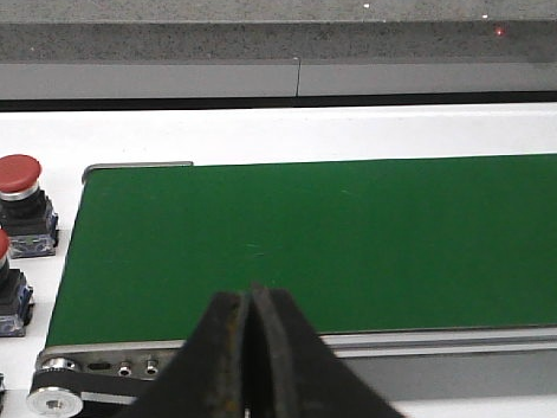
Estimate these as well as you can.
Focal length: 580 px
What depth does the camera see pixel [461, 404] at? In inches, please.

The depth is 14.4 inches.

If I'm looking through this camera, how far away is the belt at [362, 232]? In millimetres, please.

About 374 millimetres from the camera.

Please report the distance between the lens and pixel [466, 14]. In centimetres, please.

Somewhere near 55.5 centimetres.

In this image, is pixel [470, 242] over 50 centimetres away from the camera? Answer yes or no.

No.

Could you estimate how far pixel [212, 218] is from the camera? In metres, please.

0.378 metres, roughly.

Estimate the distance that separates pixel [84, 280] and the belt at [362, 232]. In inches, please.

They're about 6.8 inches apart.

